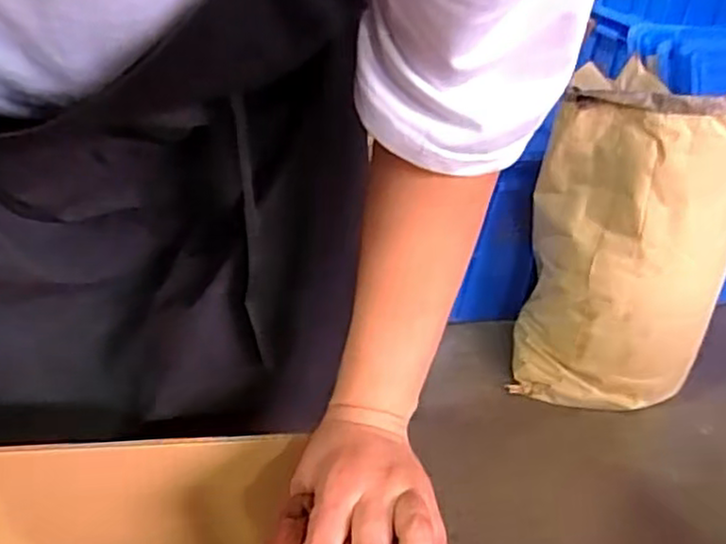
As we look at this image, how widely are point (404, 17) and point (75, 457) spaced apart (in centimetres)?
34.9

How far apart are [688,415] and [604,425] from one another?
18.2cm

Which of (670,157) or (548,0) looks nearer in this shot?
(548,0)

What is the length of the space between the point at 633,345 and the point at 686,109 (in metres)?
0.408

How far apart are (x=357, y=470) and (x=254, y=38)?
0.240m

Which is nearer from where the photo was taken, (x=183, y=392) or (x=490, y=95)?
(x=490, y=95)

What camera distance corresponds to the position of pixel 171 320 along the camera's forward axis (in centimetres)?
52.9

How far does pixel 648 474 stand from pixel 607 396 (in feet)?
0.499

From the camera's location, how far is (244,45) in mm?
314

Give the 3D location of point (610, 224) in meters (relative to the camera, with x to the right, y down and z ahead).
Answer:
(0.417, -0.079, 1.198)

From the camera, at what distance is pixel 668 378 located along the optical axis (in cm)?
130.7

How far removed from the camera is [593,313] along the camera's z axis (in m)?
1.281

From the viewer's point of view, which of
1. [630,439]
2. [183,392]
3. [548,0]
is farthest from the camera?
[630,439]

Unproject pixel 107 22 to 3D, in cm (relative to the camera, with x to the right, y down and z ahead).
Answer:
(-9.3, -9.1, 26.4)

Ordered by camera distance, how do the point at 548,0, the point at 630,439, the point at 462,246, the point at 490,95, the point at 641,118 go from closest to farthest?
the point at 548,0 → the point at 490,95 → the point at 462,246 → the point at 641,118 → the point at 630,439

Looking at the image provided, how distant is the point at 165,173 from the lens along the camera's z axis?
0.543m

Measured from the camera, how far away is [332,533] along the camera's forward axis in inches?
15.03

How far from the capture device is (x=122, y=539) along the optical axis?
49.5 cm

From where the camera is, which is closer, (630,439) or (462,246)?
(462,246)

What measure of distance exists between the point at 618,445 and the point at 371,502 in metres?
0.996

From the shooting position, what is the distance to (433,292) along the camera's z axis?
0.439 metres

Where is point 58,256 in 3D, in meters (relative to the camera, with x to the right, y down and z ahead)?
(-0.238, -0.011, 0.560)

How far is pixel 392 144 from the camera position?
0.376m
